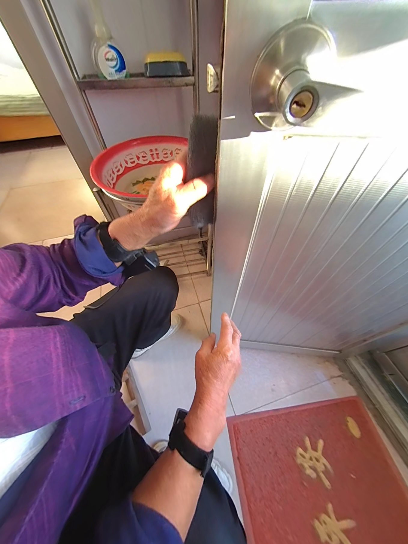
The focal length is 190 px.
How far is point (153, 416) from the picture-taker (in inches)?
28.85

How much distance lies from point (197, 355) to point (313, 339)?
54.1cm

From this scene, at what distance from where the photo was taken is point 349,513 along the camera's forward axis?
0.586 m

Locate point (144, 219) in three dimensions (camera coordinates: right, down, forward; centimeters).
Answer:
(-8.7, -7.7, 27.5)

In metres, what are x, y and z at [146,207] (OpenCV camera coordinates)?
(-0.083, -0.093, 0.271)

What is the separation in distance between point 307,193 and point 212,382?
0.317m

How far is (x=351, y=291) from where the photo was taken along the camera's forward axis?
0.411m

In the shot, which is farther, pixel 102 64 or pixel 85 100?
pixel 85 100

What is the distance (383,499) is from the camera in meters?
0.597

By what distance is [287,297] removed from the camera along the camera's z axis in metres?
0.460

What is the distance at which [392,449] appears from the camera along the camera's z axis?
0.659 m

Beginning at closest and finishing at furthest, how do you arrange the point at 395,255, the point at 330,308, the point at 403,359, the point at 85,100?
1. the point at 395,255
2. the point at 330,308
3. the point at 85,100
4. the point at 403,359

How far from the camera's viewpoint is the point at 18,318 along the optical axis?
0.218 m

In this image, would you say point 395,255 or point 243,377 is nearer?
point 395,255

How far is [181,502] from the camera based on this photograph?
9.41 inches

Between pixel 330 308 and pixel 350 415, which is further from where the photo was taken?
pixel 350 415

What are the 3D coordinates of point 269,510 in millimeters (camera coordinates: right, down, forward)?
(202, 739, 578)

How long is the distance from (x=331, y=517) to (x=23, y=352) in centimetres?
97.4

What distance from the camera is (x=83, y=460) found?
272mm

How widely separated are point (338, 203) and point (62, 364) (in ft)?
1.325

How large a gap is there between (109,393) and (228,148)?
1.375 ft

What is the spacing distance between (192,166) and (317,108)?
0.153m

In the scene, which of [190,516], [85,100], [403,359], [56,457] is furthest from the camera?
[403,359]
